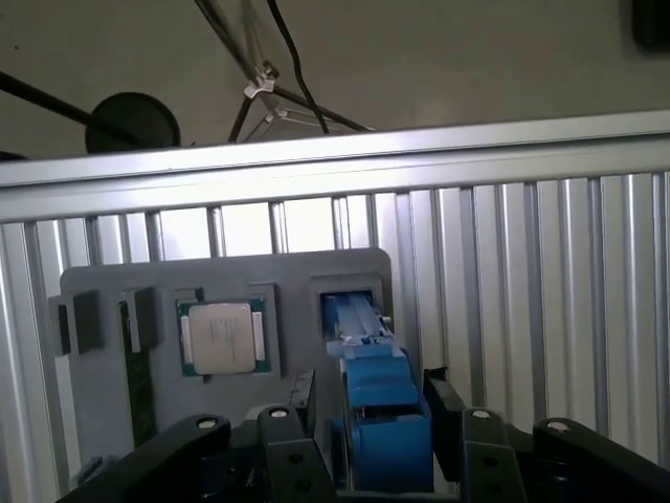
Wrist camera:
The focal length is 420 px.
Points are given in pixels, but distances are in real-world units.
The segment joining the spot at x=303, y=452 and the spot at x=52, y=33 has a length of 1.300 m.
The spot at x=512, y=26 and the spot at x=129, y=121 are 0.968 m apart.
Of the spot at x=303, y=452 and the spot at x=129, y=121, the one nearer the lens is the spot at x=303, y=452.
